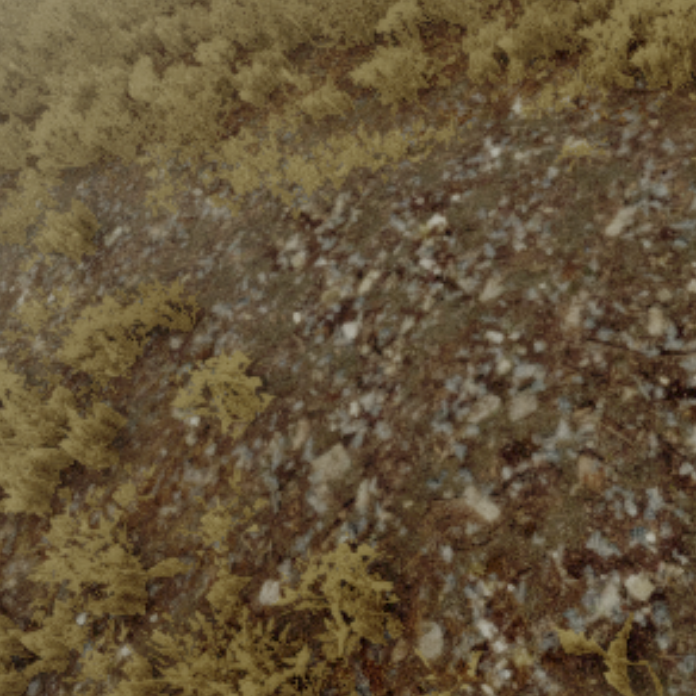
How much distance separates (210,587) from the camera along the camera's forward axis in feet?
16.4

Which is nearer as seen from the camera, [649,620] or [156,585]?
[649,620]

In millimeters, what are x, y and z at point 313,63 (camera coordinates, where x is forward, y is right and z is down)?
(7413, -329, -2869)

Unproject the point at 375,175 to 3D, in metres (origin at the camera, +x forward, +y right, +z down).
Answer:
(6.29, 0.25, -1.47)

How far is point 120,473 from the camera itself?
609 cm

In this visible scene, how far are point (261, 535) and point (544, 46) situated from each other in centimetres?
420

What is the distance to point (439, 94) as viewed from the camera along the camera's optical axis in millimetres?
6379

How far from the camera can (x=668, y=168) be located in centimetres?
498

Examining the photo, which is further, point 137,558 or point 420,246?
point 420,246

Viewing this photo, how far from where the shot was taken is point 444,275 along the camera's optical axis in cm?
549

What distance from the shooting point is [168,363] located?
21.0ft

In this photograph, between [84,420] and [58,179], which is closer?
[84,420]

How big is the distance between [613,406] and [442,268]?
167 centimetres

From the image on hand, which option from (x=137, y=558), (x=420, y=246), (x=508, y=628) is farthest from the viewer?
(x=420, y=246)

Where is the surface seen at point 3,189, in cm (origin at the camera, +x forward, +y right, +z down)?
(858, -365, -177)

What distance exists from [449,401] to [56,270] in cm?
448

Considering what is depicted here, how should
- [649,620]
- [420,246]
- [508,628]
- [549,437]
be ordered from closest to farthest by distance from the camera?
[649,620], [508,628], [549,437], [420,246]

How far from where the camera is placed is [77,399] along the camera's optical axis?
6.69 m

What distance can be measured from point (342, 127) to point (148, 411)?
290 centimetres

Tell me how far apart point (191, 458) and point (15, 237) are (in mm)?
3699

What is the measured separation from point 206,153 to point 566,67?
3578mm

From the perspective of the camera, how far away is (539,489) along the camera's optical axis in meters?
4.49

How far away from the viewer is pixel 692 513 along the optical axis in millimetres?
4029
